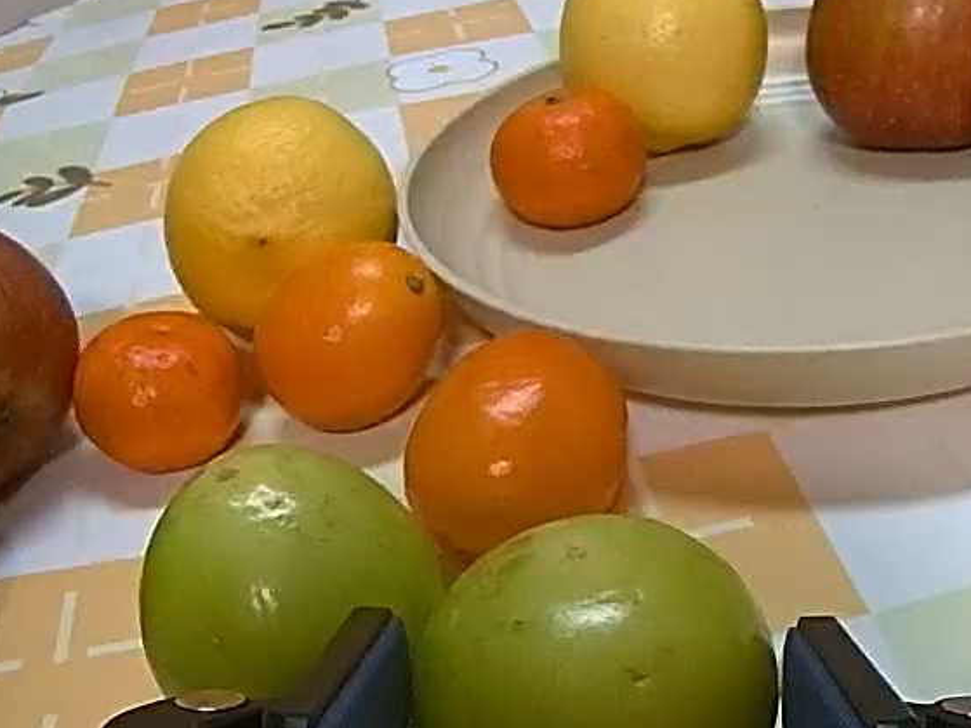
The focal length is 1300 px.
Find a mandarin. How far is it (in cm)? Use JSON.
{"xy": [567, 157], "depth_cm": 31.1}
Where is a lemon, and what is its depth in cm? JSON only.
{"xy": [662, 30], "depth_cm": 32.7}
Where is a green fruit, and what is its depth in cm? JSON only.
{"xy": [593, 690], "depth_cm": 13.1}
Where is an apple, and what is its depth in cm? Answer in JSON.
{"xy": [931, 30], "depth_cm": 30.6}
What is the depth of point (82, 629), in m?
0.223
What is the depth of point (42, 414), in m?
0.251
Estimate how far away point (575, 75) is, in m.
0.341
